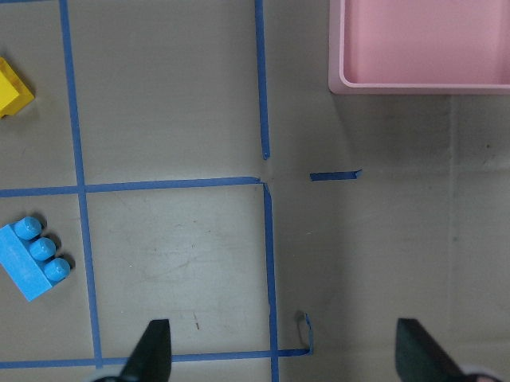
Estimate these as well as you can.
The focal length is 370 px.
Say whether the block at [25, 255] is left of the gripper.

yes

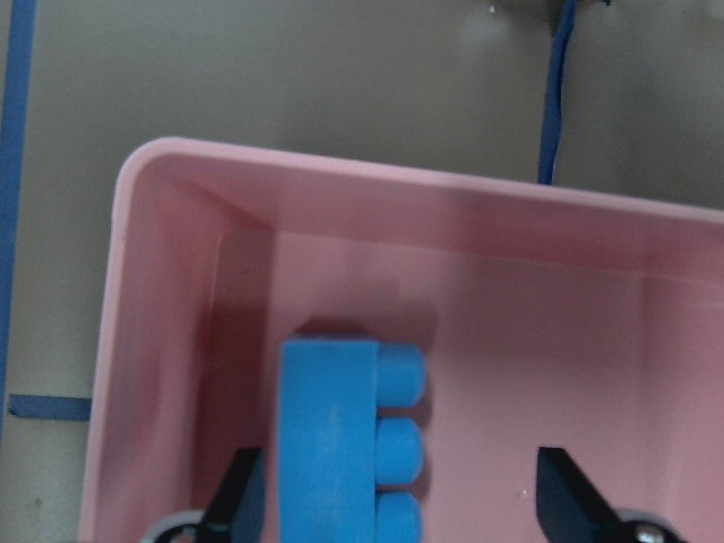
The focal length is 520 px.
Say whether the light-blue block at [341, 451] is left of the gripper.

yes

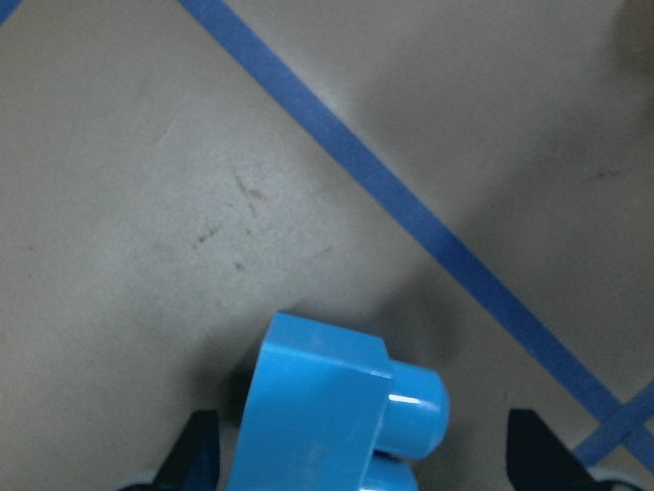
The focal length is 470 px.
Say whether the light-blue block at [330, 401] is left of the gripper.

yes

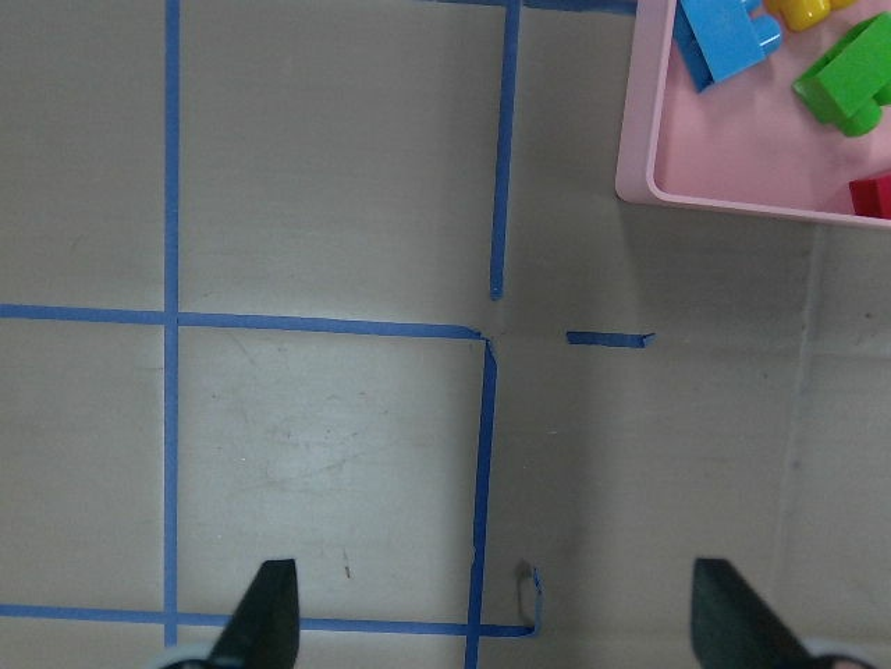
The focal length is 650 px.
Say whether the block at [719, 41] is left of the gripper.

no

